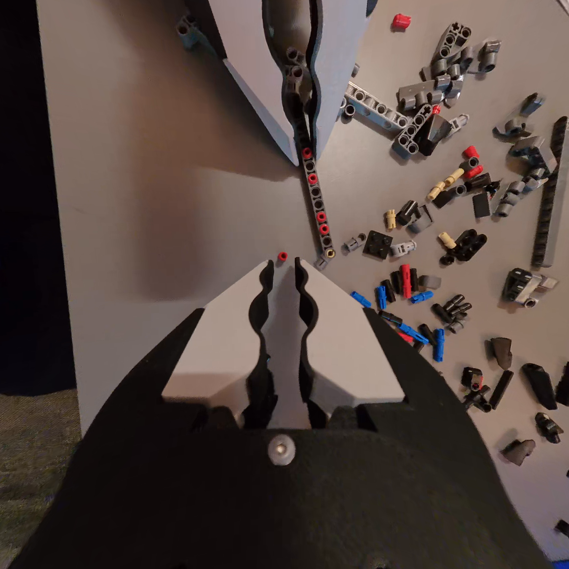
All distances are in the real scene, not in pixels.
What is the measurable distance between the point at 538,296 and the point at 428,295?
0.09m

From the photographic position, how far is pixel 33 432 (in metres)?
0.88

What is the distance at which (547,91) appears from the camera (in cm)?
16.6

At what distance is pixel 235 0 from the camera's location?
0.297ft

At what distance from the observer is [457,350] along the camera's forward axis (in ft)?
0.58

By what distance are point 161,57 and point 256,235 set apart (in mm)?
121

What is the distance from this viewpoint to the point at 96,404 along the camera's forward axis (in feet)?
0.52

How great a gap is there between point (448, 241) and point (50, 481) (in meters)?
1.45

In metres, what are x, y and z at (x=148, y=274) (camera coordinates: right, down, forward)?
(-0.088, -0.007, 0.155)

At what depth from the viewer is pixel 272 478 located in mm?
45

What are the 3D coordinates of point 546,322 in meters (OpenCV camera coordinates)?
(0.197, 0.028, 0.179)

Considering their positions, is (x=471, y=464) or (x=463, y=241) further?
(x=463, y=241)

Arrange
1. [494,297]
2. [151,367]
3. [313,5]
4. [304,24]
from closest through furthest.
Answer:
[151,367] < [313,5] < [304,24] < [494,297]

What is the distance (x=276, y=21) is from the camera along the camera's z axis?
0.15 metres

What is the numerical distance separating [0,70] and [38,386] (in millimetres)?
306

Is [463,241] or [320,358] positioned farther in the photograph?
[463,241]

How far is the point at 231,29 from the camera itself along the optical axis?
9.7cm

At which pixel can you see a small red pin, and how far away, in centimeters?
[282, 256], 16.1 centimeters
